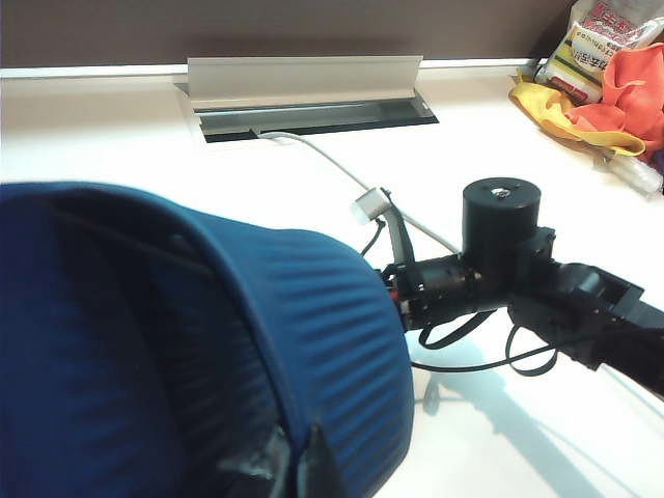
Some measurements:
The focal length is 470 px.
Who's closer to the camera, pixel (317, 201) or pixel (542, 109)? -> Pixel (317, 201), I think.
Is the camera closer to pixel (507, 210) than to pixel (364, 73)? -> Yes.
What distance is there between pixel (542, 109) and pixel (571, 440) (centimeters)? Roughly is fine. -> Just about 56 centimetres.
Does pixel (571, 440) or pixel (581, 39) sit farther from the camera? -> My answer is pixel (581, 39).
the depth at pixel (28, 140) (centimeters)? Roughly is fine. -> 54 centimetres or so.
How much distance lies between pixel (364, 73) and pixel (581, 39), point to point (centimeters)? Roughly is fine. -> 38 centimetres
